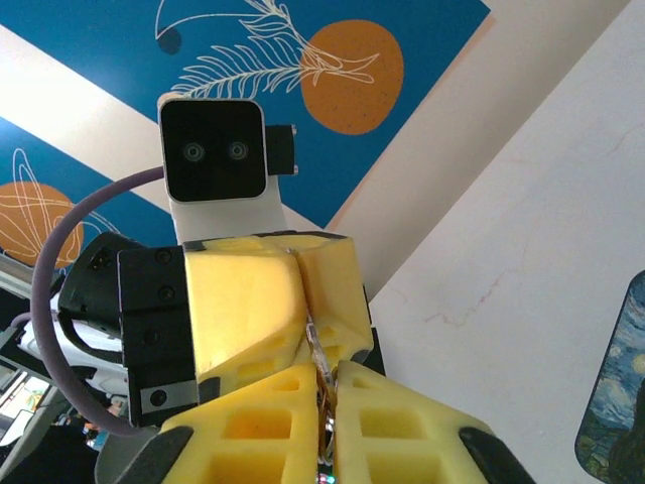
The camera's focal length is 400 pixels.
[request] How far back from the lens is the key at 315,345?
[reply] 9.0 centimetres.
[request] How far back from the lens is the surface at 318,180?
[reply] 65.3 centimetres.
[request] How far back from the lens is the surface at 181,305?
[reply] 15.2 centimetres.
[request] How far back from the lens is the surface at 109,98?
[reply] 58.9 centimetres.
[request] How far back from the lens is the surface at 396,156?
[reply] 64.1 centimetres.
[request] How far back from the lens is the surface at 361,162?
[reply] 64.3 centimetres.
